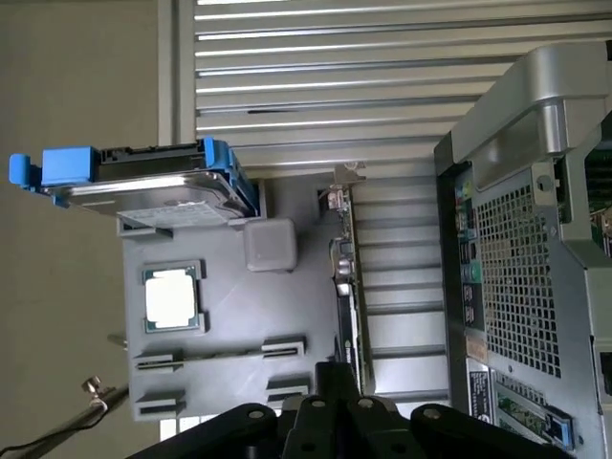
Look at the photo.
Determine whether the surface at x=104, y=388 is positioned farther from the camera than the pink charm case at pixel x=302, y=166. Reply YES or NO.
I don't see a pink charm case.
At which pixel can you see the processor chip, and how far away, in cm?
x=173, y=296, 33 cm
